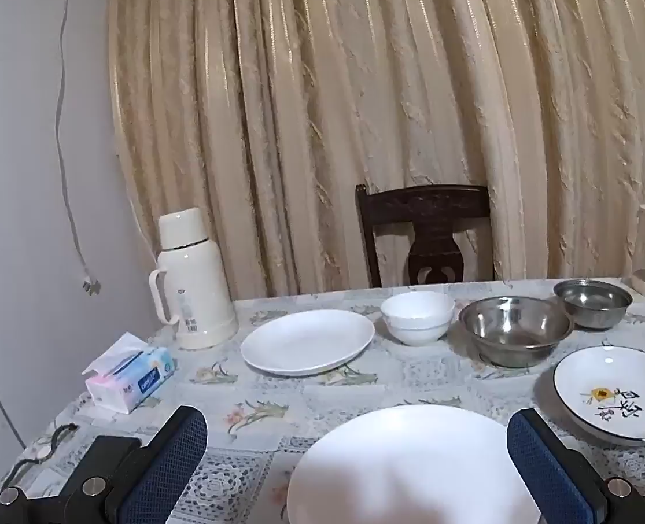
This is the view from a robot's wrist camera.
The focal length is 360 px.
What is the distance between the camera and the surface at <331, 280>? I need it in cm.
about 105.5cm
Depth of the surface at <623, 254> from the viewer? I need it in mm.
about 749mm
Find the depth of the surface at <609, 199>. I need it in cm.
about 76.6cm
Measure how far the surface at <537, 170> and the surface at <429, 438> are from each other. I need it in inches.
about 28.4in
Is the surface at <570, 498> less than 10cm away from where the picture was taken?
yes
